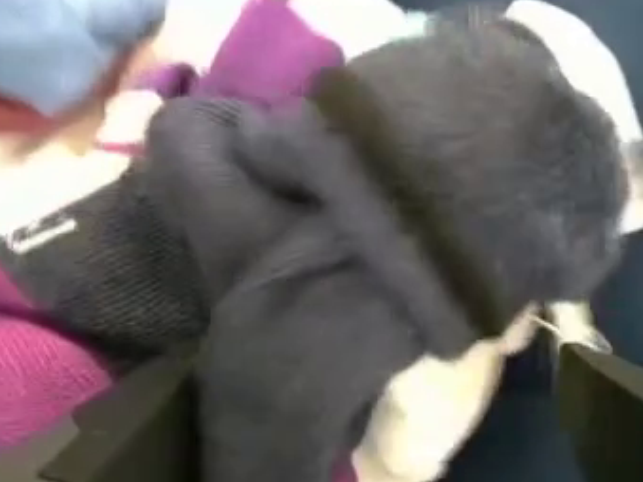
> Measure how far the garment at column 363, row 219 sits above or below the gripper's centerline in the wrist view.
1.3 in up
